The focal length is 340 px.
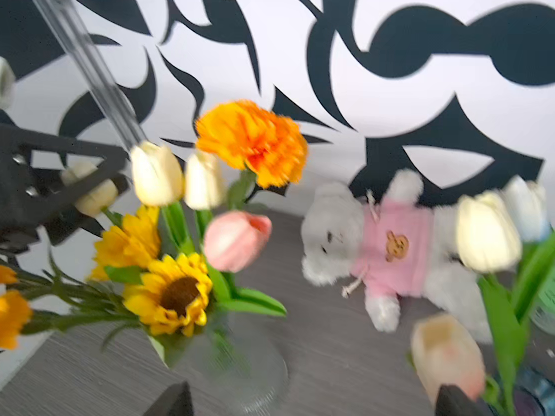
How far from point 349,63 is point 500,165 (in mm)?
232

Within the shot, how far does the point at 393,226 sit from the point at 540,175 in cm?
19.4

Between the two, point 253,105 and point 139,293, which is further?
point 139,293

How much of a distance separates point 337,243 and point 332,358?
5.73 inches

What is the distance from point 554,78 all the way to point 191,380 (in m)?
0.563

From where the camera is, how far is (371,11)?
368 millimetres

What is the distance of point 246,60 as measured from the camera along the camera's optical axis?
0.499 meters

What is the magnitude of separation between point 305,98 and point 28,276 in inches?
14.87

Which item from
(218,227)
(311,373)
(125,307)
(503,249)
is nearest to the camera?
(503,249)

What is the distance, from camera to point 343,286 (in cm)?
51.9

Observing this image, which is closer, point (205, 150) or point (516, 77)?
point (205, 150)

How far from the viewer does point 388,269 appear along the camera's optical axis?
1.469ft

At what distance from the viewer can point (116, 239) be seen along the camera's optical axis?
29.4cm

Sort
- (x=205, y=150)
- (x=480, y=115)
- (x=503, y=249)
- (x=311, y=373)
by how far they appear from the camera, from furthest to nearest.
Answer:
(x=311, y=373), (x=480, y=115), (x=205, y=150), (x=503, y=249)

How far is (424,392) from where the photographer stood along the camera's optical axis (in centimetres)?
39.0

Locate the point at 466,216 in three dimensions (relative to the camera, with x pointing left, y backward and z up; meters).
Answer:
(-0.112, -0.184, -0.005)

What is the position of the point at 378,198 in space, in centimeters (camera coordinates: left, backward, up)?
(-17.1, -54.2, 1.5)

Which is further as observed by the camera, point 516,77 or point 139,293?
point 516,77

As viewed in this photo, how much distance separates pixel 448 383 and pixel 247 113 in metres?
0.184

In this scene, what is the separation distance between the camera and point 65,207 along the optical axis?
0.851ft

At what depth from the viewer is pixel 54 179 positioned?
27.7 cm

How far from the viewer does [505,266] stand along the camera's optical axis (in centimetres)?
17.5

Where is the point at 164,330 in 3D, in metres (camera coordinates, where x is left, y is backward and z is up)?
(0.081, -0.266, -0.085)
